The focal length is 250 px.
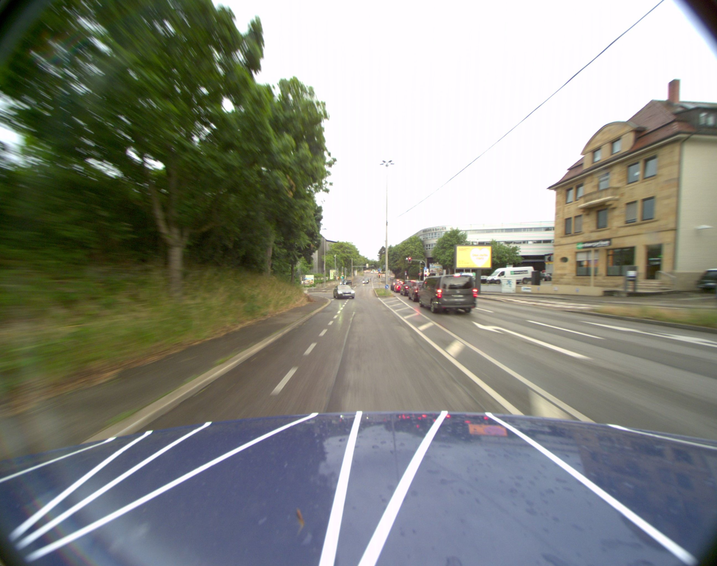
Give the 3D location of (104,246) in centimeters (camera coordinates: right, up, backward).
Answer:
(-777, 118, -766)

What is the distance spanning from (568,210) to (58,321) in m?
36.2

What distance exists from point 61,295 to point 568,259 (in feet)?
121

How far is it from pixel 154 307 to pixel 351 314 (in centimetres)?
824

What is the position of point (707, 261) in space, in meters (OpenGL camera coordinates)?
(25.27, 1.80, -18.29)

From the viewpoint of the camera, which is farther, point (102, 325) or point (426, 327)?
point (426, 327)

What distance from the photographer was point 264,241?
14.2 meters

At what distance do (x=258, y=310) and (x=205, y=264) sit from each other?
4.78 m

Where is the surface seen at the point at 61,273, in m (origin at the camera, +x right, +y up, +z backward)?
(-7.33, 0.31, -6.19)

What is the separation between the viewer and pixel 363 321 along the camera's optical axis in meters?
11.1

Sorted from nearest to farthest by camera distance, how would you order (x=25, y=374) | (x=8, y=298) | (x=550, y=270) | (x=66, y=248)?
1. (x=25, y=374)
2. (x=8, y=298)
3. (x=66, y=248)
4. (x=550, y=270)

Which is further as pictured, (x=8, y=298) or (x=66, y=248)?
(x=66, y=248)

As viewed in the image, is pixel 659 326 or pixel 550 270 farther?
pixel 550 270

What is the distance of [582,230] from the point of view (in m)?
25.1

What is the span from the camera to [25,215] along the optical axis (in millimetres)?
5546

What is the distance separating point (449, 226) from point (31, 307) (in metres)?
82.0

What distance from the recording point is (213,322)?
7.60 meters

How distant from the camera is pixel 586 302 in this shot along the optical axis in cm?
1767

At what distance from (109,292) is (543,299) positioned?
2687cm

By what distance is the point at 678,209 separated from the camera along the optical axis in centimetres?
1788

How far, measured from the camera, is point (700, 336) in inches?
283

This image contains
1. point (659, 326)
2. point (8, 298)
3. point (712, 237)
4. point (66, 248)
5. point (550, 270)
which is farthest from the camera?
point (550, 270)

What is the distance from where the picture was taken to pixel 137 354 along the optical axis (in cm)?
505
